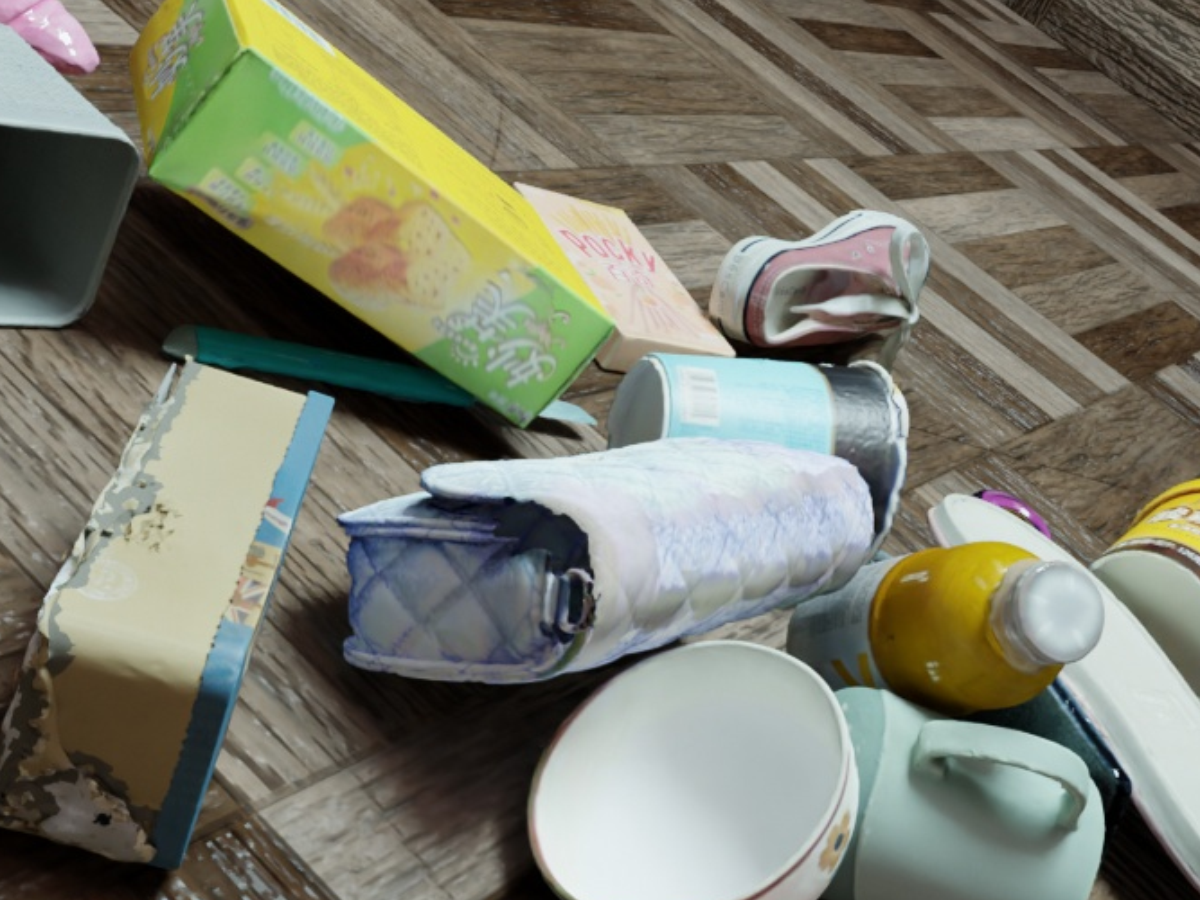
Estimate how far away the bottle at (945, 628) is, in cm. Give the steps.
Endpoints: (786, 648), (1104, 602)
Physical span ≈ 13.0 cm
Apparent span = √((1104 − 786)² + (648 − 602)²) = 321 px
Focal length ≈ 1650 px
Depth = focal length × physical span / apparent span = 1650 × 13.0 / 321 = 66.8 cm
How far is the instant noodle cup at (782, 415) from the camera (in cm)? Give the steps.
Endpoints: (623, 377), (904, 484)
Physical span ≈ 14.5 cm
Apparent span = √((904 − 623)² + (484 − 377)²) = 301 px
Depth = focal length × physical span / apparent span = 1650 × 14.5 / 301 = 79.5 cm
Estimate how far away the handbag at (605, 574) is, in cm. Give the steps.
Endpoints: (347, 588), (877, 530)
Physical span ≈ 20.4 cm
Apparent span = √((877 − 347)² + (588 − 530)²) = 533 px
Depth = focal length × physical span / apparent span = 1650 × 20.4 / 533 = 63.2 cm
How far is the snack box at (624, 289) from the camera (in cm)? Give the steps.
Endpoints: (515, 185), (733, 355)
Physical span ≈ 16.2 cm
Apparent span = √((733 − 515)² + (355 − 185)²) = 276 px
Depth = focal length × physical span / apparent span = 1650 × 16.2 / 276 = 96.8 cm
